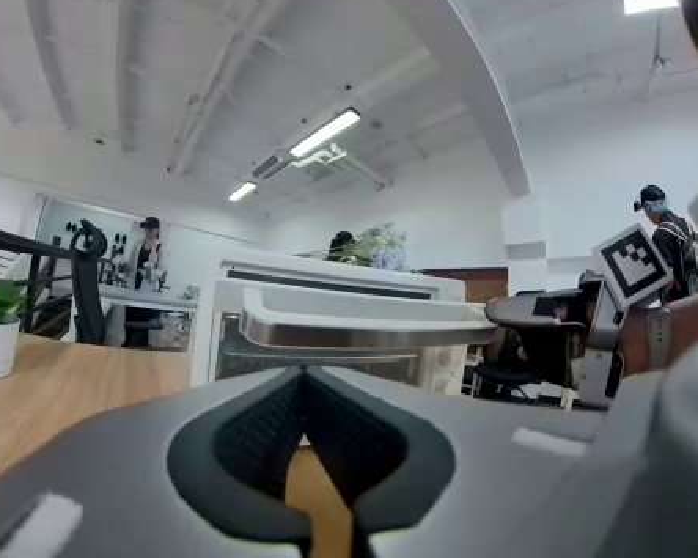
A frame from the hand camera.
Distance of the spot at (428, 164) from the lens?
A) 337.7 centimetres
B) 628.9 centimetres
A
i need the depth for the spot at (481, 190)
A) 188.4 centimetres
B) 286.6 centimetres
B
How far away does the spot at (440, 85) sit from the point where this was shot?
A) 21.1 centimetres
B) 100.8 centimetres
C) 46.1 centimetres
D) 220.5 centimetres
D
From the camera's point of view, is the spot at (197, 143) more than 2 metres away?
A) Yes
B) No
A
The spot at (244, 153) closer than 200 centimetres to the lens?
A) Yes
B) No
B
